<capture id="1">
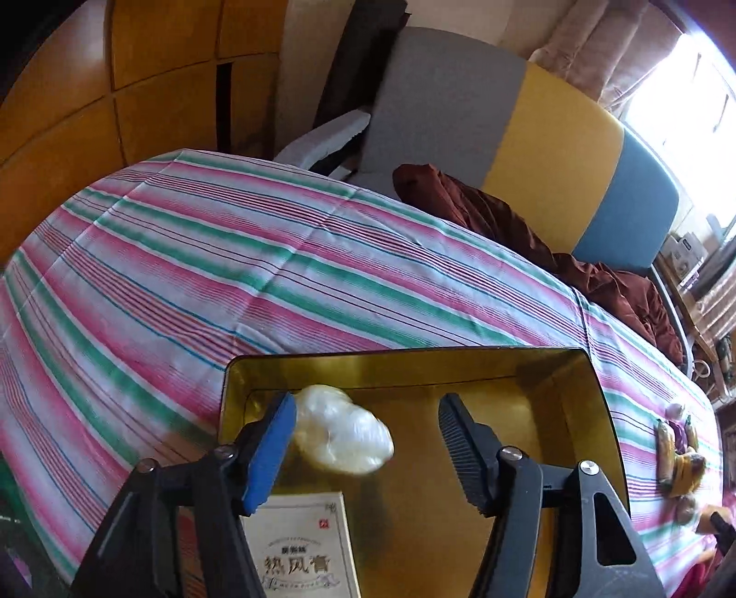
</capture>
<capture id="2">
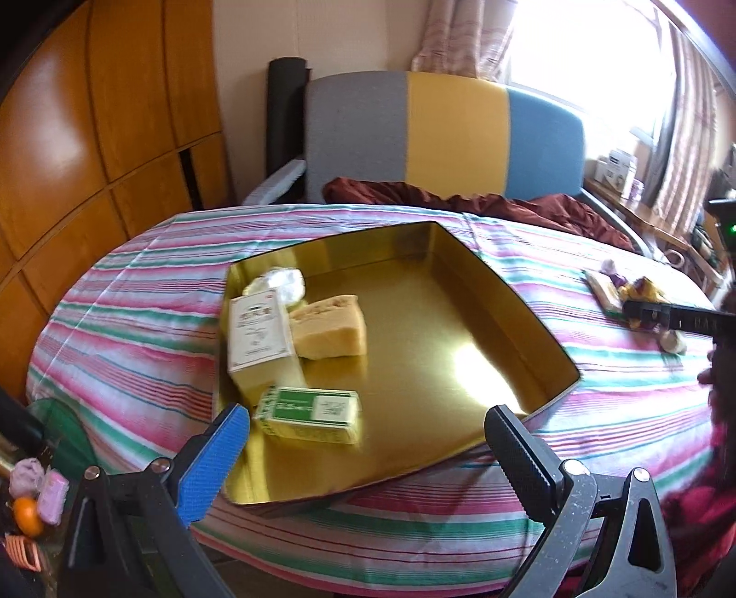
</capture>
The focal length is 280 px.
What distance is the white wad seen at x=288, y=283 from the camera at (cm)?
31.7 cm.
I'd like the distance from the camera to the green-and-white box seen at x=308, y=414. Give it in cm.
19.1 cm.
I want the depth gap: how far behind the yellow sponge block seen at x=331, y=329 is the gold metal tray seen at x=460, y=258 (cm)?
8.0 cm.
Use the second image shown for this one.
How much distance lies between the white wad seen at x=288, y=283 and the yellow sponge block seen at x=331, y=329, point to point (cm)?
10.4 cm.
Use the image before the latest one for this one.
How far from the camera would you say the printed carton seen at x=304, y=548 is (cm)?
9.6 cm.
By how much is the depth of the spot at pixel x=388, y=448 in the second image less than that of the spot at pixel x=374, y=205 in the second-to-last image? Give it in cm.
12.9 cm.
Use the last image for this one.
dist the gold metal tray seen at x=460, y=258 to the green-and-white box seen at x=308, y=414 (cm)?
25.4 cm.
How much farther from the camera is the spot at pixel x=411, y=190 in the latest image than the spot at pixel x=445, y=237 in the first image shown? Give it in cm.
27.1 cm.
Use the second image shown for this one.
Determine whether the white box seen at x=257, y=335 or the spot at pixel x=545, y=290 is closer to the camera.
The white box seen at x=257, y=335.
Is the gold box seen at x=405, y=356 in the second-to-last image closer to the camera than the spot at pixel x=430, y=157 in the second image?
Yes.
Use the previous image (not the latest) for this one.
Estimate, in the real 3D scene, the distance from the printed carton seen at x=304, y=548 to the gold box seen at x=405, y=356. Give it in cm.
12.2 cm.
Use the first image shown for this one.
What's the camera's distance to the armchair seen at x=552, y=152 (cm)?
57.5 cm.
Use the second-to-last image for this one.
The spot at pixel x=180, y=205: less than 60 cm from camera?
Yes.
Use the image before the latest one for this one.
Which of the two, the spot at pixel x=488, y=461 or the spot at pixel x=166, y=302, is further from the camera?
The spot at pixel x=166, y=302.
